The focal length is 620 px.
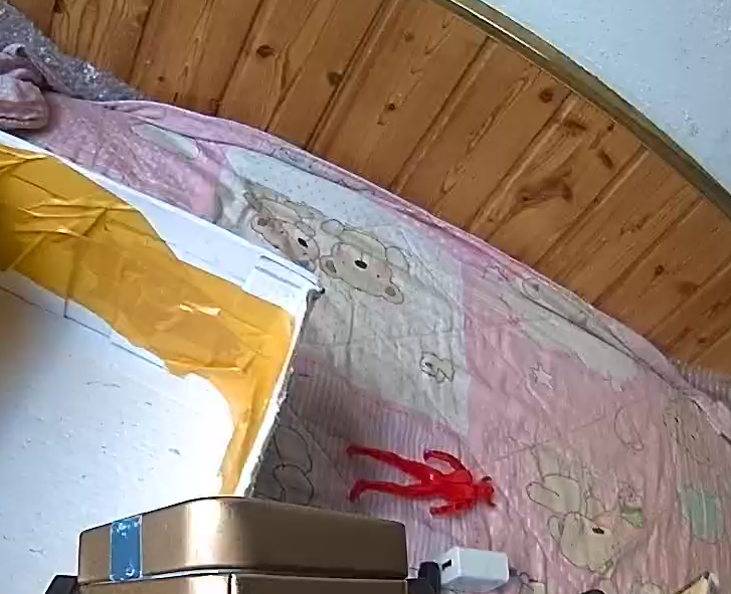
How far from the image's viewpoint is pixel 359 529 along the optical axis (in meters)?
0.095

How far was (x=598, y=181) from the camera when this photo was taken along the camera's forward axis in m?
0.598

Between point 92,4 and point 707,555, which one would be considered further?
point 707,555

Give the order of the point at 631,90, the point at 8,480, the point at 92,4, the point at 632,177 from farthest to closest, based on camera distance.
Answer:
the point at 632,177, the point at 631,90, the point at 92,4, the point at 8,480

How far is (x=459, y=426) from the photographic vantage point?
1.577 ft

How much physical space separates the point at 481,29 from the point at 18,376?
45.9cm

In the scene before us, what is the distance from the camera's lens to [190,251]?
31.2 cm

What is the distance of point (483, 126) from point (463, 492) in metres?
0.340

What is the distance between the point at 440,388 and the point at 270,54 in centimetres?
33.0

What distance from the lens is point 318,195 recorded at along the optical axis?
57.8cm

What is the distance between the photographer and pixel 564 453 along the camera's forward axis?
1.745 ft

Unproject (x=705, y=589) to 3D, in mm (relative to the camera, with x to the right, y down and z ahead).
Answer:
(318, 233, 447)

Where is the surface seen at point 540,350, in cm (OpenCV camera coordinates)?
(18.0, 4.8, 61.5)

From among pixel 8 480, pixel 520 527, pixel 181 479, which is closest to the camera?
pixel 8 480

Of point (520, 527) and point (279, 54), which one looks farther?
point (279, 54)

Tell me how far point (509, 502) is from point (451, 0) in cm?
41.5

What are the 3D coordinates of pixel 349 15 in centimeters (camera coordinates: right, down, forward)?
(-0.3, -25.0, 50.8)

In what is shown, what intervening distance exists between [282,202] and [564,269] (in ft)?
1.066

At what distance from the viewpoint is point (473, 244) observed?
644mm

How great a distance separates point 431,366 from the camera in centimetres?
50.8

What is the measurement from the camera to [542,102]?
0.550 metres

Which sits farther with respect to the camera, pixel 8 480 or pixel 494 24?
pixel 494 24

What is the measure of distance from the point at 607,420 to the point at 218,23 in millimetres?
536
